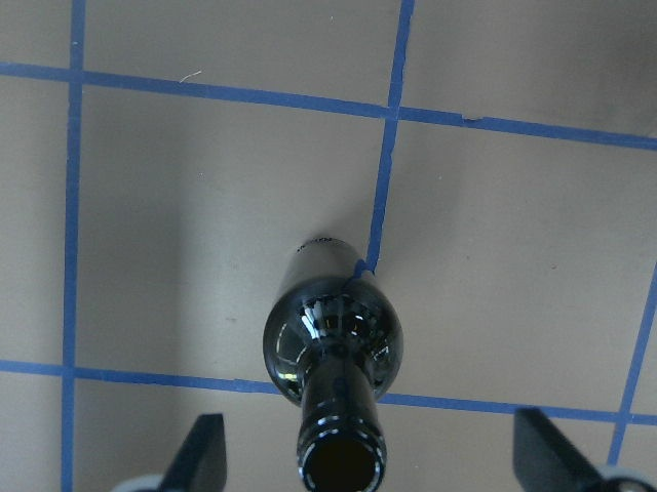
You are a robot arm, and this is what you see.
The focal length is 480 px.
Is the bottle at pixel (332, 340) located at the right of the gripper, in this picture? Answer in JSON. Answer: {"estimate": false}
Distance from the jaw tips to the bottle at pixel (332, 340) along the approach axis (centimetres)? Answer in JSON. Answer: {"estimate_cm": 5.6}
